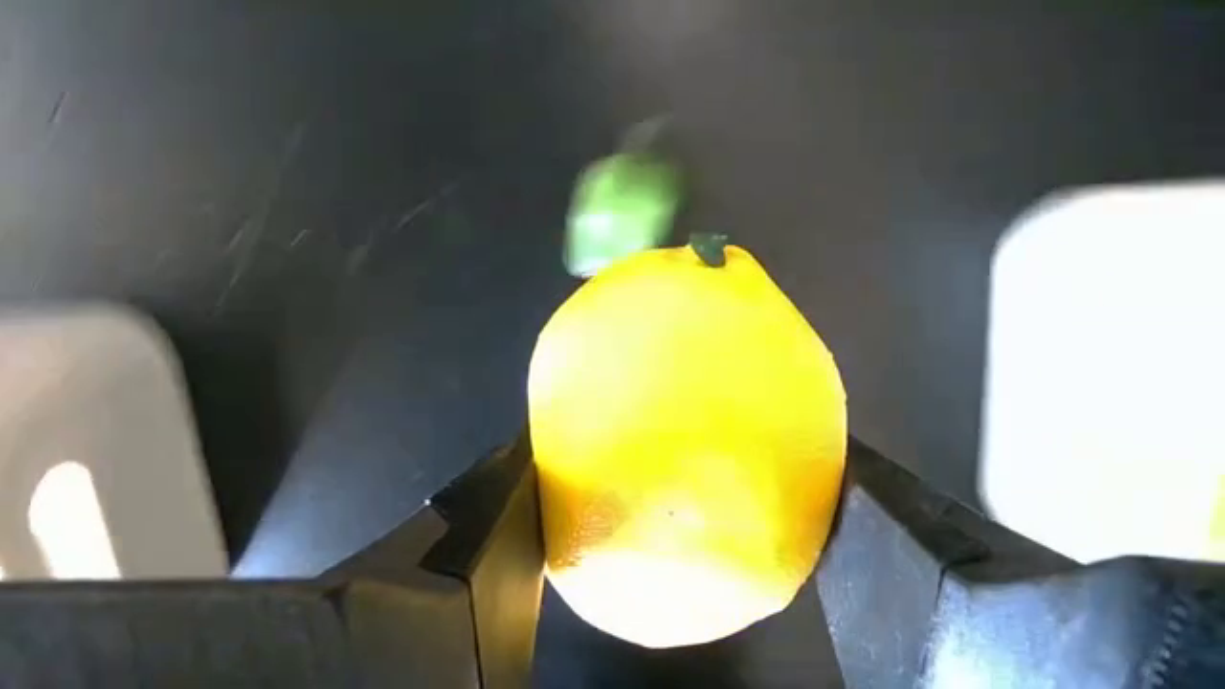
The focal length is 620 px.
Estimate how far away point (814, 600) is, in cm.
22.9
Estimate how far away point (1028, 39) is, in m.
0.175
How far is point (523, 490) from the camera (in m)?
0.079
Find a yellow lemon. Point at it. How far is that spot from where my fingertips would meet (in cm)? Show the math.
Where the fingertips would meet: at (674, 458), depth: about 11.0 cm
Yellow lemon: at (684, 441), depth: about 8.2 cm
Ahead = object depth - fingertip depth = 8.2 - 11.0 = -2.8 cm
Right of the fingertips: about -0.1 cm
Down from the fingertips: about -0.7 cm
Distance = sqrt(ahead^2 + right^2 + down^2) = sqrt((-2.8)^2 + (-0.1)^2 + (-0.7)^2) = 2.9 cm
